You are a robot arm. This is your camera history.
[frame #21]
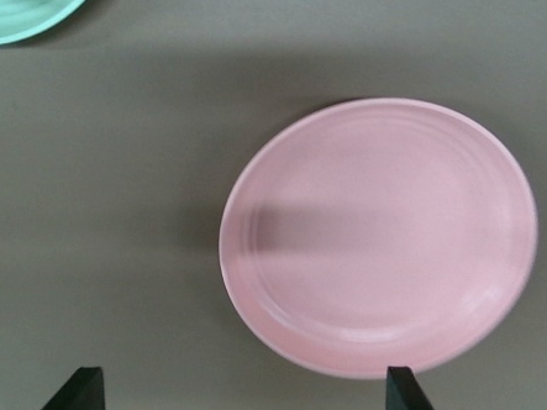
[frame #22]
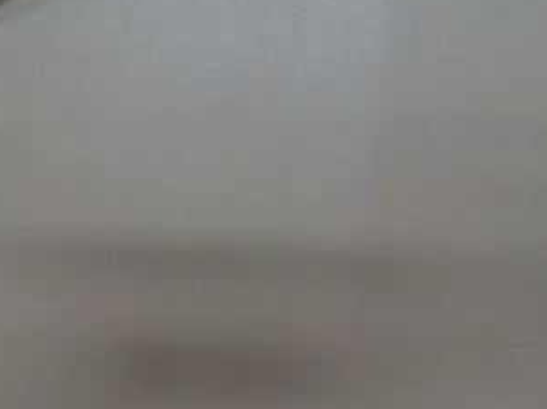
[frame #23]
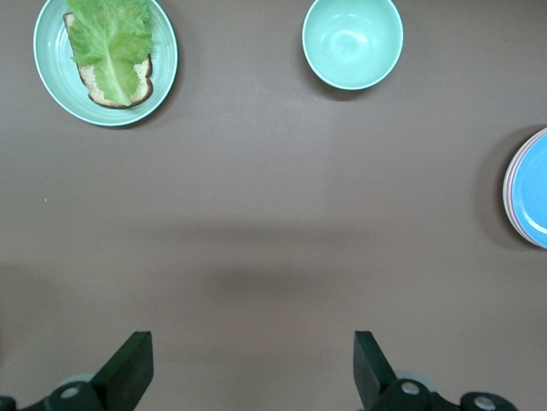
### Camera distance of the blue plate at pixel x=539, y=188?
52.2 centimeters

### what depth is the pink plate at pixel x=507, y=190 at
51.3 centimeters

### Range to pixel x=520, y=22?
50.3 centimeters

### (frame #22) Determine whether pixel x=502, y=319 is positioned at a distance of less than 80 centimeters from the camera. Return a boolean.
true

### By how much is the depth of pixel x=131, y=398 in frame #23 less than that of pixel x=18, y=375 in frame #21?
25.3 centimeters

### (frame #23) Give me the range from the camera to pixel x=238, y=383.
57.7 centimeters

